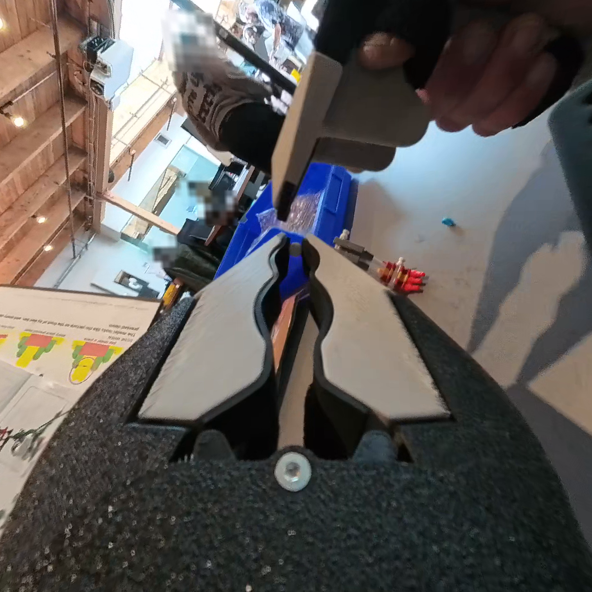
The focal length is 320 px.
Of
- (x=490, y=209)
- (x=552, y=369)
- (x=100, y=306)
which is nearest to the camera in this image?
(x=552, y=369)

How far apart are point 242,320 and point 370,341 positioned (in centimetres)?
3.5

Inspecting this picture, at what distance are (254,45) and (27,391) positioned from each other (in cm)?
423.4

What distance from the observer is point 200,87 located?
180 millimetres

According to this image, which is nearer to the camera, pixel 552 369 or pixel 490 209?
pixel 552 369

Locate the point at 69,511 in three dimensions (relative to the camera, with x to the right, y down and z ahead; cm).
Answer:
(-3.6, 3.4, 5.4)

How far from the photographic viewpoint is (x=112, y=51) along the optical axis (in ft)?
11.820

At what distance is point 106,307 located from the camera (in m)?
0.387

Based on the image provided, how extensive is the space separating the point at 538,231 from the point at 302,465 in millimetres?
222

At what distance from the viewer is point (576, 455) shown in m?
0.142

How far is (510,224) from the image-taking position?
0.217 meters

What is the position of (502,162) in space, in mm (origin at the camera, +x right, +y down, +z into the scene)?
(168, -111, 247)

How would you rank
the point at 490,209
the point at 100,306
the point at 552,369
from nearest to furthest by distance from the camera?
the point at 552,369 → the point at 490,209 → the point at 100,306

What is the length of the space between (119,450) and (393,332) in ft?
0.214

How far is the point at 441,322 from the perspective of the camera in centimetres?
23.3

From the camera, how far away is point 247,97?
0.200 m

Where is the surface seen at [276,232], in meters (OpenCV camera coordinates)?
(-0.024, -0.081, 0.381)

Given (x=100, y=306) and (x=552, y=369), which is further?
(x=100, y=306)

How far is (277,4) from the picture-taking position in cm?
395.1

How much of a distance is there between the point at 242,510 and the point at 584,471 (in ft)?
0.530

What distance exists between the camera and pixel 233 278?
0.340ft

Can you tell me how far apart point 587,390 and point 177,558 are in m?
0.180
